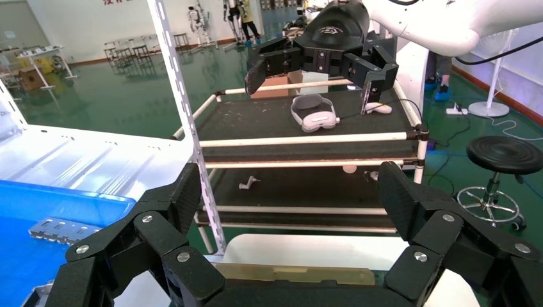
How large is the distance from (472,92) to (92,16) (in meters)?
6.381

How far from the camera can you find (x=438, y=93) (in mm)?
3191

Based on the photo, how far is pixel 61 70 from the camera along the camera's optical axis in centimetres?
527.1

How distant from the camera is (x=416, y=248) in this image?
86 mm

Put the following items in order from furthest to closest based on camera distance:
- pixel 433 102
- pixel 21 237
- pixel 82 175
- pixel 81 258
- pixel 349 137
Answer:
pixel 433 102, pixel 349 137, pixel 82 175, pixel 21 237, pixel 81 258

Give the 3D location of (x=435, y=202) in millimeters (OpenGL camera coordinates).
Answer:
(68, -19, -116)

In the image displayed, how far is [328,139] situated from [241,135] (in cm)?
41.2

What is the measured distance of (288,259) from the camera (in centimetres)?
71.7

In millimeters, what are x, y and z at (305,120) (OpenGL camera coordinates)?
(148, 163, -1252)

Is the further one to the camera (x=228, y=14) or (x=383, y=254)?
(x=228, y=14)

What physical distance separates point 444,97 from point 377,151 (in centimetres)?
270.9

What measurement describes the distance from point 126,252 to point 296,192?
4.767 ft

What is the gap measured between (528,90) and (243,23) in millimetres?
4609

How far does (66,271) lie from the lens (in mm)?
82

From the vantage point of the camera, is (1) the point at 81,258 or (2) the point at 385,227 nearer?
(1) the point at 81,258

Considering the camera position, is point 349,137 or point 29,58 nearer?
point 349,137

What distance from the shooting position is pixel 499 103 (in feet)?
9.480

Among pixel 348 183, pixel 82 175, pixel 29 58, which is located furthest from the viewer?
pixel 29 58

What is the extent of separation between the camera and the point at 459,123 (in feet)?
8.890

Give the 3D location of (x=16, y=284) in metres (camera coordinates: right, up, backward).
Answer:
(-0.353, -0.177, -0.383)

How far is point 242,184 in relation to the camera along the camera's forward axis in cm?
158.6

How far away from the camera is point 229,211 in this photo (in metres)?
1.450

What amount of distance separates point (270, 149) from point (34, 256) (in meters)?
0.853
